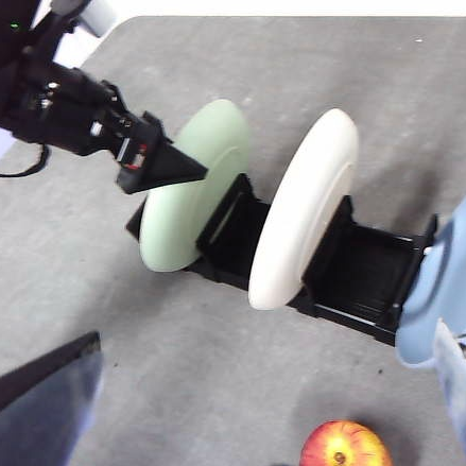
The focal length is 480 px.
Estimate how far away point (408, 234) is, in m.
0.528
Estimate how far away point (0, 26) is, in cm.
30.3
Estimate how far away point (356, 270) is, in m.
0.517
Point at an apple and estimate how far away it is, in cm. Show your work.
Pixel: (346, 461)
Edges: (299, 464), (392, 464)
Size in the image = 392 - 299 = 93 px
Physical size ≈ 7.1 cm
Distance from the camera = focal length * physical size / size in the image = 480 * 7.1 / 93 = 36.6 cm
